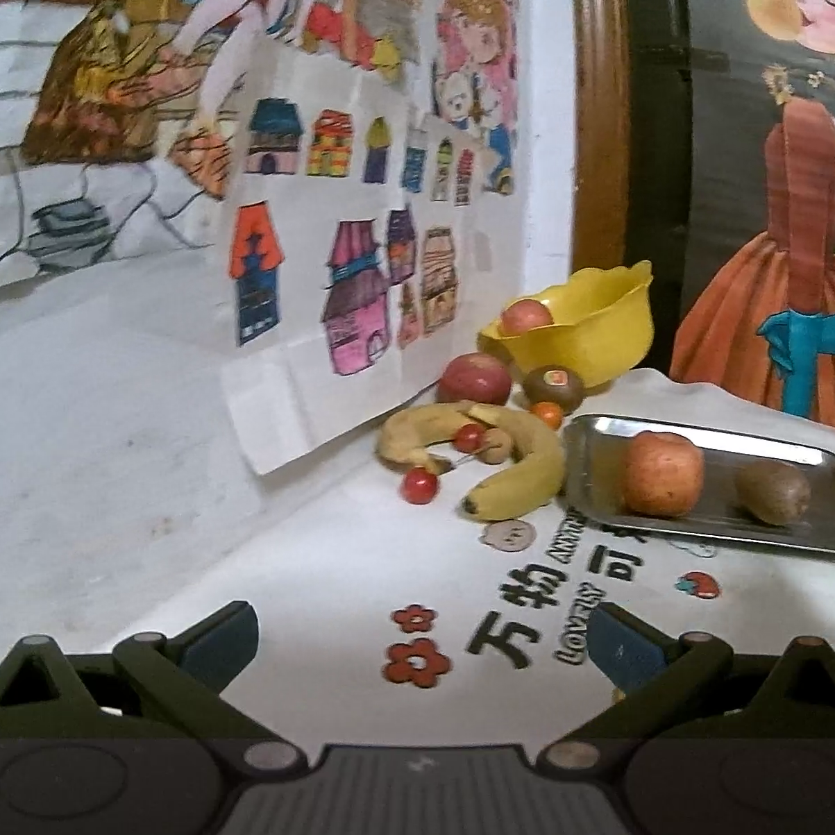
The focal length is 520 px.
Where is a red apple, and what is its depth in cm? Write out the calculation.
Location: (475, 379)
Edge pixels: (440, 376), (511, 379)
Apparent size = sqrt((511 - 440)**2 + (379 - 376)**2) = 71 px
True size ~ 6.9 cm
Depth = focal length * true size / apparent size = 520 * 6.9 / 71 = 50.5 cm
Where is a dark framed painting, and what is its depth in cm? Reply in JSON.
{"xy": [821, 209], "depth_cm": 61.7}
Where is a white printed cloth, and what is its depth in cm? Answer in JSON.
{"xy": [349, 577], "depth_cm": 28.4}
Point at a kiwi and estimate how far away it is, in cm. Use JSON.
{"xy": [772, 491], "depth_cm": 31.9}
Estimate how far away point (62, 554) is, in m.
0.193
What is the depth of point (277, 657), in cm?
22.7
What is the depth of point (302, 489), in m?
0.351
